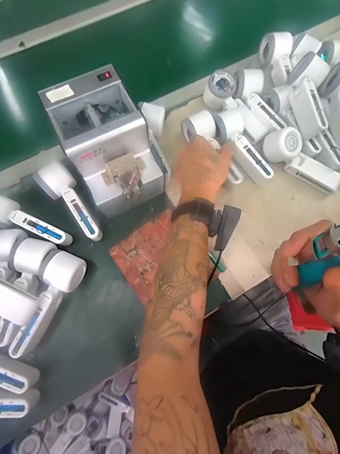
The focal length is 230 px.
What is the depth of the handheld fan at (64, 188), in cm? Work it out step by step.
Edge pixels: (41, 168), (103, 236)
Actual size ≈ 16.9 cm
Apparent size = √((103 - 41)² + (236 - 168)²) = 92 px
Distance from the camera = focal length × actual size / apparent size = 230 × 16.9 / 92 = 42.2 cm
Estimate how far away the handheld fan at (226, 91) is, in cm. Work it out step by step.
Edge pixels: (255, 71), (255, 144)
Actual size ≈ 15.3 cm
Apparent size = 144 - 71 = 73 px
Distance from the camera = focal length × actual size / apparent size = 230 × 15.3 / 73 = 48.2 cm
